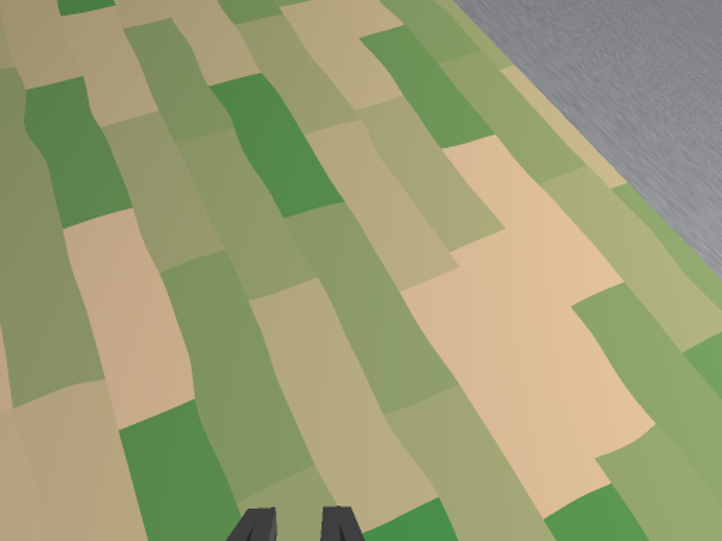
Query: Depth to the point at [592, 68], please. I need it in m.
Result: approximately 1.671 metres
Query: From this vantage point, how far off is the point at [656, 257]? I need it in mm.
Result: approximately 281 millimetres
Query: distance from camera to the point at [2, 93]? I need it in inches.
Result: approximately 12.8 inches
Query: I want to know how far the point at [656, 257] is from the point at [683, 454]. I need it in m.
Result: approximately 0.092 metres
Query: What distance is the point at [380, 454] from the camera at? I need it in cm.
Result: approximately 22.4 centimetres
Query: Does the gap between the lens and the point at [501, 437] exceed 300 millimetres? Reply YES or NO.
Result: NO
